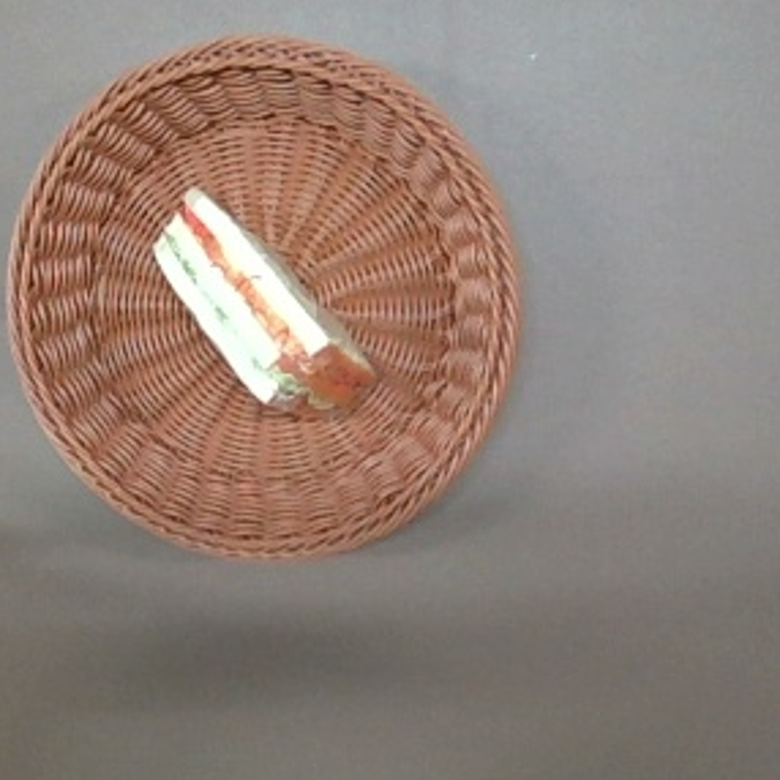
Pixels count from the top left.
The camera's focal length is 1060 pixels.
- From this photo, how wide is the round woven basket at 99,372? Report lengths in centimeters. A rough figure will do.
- I'd estimate 29 cm.
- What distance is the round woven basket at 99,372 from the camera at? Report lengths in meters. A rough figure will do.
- The depth is 0.65 m.
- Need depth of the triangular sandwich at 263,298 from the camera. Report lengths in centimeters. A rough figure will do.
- Roughly 55 cm from the viewpoint.
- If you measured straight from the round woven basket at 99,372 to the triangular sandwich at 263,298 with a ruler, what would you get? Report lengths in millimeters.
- It's about 149 mm.
